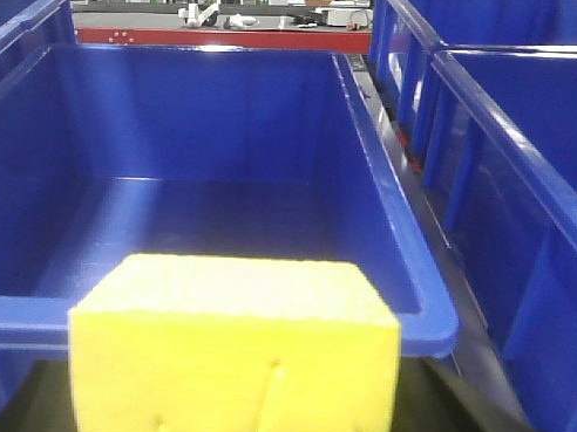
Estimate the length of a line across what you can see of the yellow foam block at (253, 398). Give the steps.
True size ≈ 4.7 cm
Edges: (74, 398), (392, 398)
Size in the image = 392 - 74 = 318 px
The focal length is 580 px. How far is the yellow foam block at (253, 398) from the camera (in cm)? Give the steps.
Distance = focal length × true size / size in the image = 580 × 4.7 / 318 = 8.6 cm
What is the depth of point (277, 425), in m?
0.09
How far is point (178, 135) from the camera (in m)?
0.73
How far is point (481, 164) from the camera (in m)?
0.56
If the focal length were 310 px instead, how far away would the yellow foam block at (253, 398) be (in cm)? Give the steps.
Distance = focal length × true size / size in the image = 310 × 4.7 / 318 = 4.6 cm
